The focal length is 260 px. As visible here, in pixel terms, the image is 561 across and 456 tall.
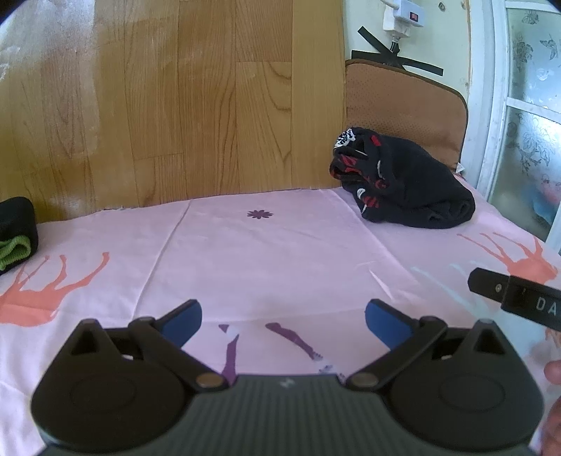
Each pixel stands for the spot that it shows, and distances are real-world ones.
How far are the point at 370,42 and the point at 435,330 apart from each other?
469 millimetres

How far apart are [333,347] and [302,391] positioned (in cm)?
12.2

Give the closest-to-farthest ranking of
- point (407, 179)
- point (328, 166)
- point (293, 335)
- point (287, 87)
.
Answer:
point (293, 335)
point (407, 179)
point (287, 87)
point (328, 166)

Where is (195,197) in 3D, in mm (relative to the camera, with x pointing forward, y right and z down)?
(410, -147, -73)

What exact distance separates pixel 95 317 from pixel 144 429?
0.190m

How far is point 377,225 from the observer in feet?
1.042

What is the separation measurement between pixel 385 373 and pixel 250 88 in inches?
15.48

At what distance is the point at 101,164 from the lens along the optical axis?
0.338 metres

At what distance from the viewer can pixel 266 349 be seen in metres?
0.165

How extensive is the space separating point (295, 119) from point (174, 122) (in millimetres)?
187

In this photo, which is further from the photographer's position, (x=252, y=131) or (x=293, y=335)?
(x=252, y=131)

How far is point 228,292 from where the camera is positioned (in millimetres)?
213

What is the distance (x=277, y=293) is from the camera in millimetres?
214

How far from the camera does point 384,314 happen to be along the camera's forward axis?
111mm

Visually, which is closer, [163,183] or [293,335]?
[293,335]

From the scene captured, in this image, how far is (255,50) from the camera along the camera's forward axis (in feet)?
1.019

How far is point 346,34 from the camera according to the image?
0.330 m

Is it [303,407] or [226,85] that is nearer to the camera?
[303,407]

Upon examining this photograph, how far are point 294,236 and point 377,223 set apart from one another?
11.1 cm

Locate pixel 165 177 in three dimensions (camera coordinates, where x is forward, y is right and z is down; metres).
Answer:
(0.381, -0.193, -0.104)

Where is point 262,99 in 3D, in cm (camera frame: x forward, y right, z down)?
(35.4, -3.5, -21.4)

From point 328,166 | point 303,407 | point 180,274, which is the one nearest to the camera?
point 303,407

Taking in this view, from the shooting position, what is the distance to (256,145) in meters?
0.390
